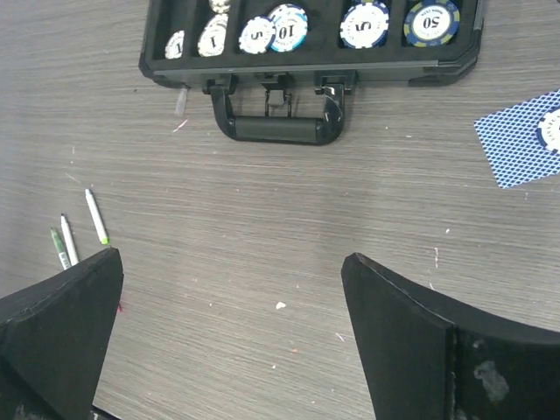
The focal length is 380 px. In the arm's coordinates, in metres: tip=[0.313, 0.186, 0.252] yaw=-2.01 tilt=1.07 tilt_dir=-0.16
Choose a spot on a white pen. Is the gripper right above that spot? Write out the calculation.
White pen: pixel (89, 196)
Where the gripper would land: (348, 261)
Error right in the picture ≈ -0.340 m
Error up in the picture ≈ 0.091 m
Picture right, in the arm's axes = (cos(yaw), sin(yaw)) = (cos(-2.01), sin(-2.01)) = (-0.425, -0.905)
Picture up, in the arm's axes = (-sin(yaw), cos(yaw)) = (0.905, -0.425)
Move = error right × picture right + error up × picture up = -0.340 × (-0.425, -0.905) + 0.091 × (0.905, -0.425) = (0.227, 0.269) m
Goal = tip + move = (0.313, 0.186) + (0.227, 0.269) = (0.540, 0.455) m
Length of the move = √(0.227² + 0.269²) = 0.352 m
Lined up (within 0.02 m)? 0.352 ≥ 0.02, so no
